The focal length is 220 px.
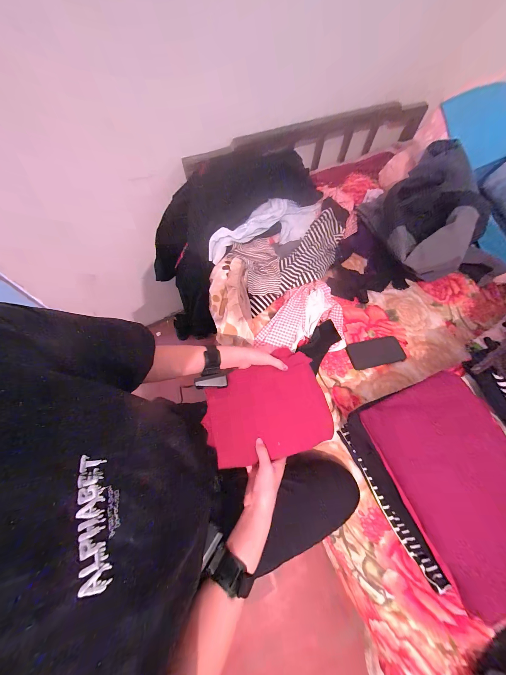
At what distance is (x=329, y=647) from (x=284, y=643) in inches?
7.92

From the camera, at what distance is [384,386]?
60.0 cm

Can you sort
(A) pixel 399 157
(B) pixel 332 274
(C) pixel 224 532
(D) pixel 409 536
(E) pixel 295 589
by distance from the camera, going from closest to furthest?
(C) pixel 224 532 < (D) pixel 409 536 < (B) pixel 332 274 < (A) pixel 399 157 < (E) pixel 295 589

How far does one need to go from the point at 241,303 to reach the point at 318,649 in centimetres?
159.2

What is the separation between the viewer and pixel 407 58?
860 mm

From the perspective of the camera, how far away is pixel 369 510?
48.0cm

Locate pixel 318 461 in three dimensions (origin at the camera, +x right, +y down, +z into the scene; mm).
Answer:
(160, 303, 539)

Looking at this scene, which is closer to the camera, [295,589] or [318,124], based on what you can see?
[318,124]

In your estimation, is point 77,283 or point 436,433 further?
point 77,283

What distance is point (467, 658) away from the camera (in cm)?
37.8

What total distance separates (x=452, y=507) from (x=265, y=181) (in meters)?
1.073

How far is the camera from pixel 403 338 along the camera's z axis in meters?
0.674

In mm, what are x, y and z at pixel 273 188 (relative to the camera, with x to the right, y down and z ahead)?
(84, -607, 902)

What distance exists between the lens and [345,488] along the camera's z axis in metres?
0.492

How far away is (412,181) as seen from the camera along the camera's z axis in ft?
2.310

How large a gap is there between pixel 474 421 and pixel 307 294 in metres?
0.467

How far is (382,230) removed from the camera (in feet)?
2.621

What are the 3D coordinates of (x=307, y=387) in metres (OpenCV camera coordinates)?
(0.132, 0.121, 0.535)

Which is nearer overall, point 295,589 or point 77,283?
point 77,283

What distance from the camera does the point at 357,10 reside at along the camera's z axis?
2.048 ft

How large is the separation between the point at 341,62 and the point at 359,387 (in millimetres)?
1098

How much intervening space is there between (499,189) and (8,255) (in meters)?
1.378

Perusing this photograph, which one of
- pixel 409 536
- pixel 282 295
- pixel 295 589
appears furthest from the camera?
pixel 295 589
